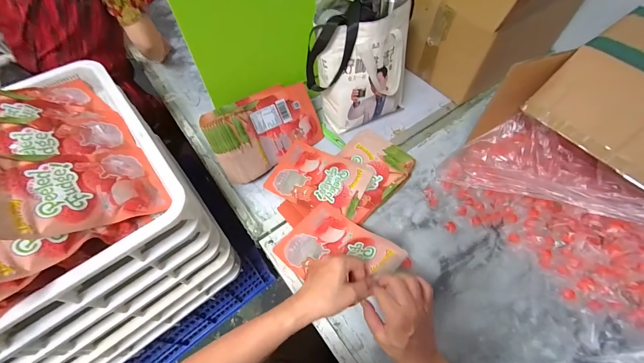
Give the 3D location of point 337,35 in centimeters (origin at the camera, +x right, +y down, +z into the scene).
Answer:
(3.2, -29.9, 58.4)

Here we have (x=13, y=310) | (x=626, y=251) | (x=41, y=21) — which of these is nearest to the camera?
(x=13, y=310)

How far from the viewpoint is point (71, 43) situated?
70.9 cm

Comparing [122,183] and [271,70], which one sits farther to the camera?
[271,70]

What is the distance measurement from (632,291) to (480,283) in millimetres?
271

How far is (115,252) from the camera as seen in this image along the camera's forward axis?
1.372ft

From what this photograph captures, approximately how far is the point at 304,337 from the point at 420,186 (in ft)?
1.389

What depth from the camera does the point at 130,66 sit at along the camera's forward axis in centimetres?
91.7

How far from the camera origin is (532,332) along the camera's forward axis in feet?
1.749

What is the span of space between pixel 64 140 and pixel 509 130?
0.873 metres

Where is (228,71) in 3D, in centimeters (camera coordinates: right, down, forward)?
(-20.2, -23.8, 61.9)

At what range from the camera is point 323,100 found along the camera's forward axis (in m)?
0.752

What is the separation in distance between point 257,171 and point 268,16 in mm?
335

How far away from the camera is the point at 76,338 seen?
0.503 meters

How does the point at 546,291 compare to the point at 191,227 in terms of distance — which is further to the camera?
the point at 546,291

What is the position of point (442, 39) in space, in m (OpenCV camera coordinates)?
(0.327, -0.384, 0.775)

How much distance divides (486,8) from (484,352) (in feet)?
2.393

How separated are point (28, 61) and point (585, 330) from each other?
4.563 feet

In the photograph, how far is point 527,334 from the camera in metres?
0.530

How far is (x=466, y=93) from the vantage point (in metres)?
0.815

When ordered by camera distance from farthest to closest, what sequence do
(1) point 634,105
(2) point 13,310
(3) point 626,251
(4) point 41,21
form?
(4) point 41,21, (3) point 626,251, (1) point 634,105, (2) point 13,310

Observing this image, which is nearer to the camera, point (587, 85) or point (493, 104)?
point (587, 85)

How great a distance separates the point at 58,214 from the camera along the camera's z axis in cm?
39.8
